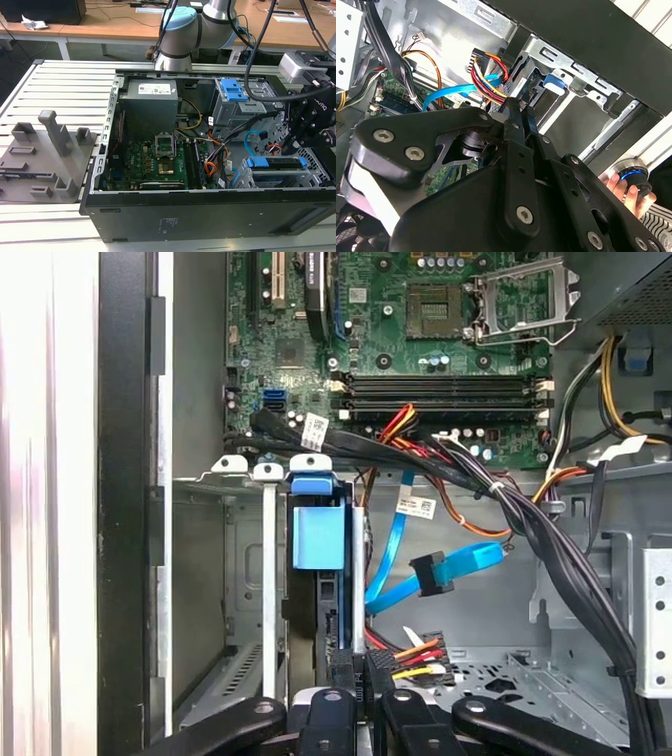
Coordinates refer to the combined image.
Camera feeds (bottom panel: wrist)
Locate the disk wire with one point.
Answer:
(418, 649)

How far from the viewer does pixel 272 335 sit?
0.317m

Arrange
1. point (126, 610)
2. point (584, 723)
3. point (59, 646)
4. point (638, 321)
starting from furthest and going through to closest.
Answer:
point (59, 646) → point (638, 321) → point (584, 723) → point (126, 610)

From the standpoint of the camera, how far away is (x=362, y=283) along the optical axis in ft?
1.041

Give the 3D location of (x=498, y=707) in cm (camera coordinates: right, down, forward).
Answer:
(4.3, 5.2, 10.7)

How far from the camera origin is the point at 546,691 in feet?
0.866

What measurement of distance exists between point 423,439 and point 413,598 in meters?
0.131

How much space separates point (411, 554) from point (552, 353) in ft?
0.628

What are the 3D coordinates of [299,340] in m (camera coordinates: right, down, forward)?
(-0.026, -0.128, 0.316)

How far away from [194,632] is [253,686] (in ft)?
0.156

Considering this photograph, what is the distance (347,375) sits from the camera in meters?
0.300

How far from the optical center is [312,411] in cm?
31.5

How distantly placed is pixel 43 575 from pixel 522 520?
1.201 feet

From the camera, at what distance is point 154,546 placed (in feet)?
0.540

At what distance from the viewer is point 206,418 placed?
26.9 centimetres

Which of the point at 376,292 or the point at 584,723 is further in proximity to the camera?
the point at 376,292

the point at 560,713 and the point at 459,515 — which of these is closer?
the point at 560,713

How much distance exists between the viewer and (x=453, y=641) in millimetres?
328
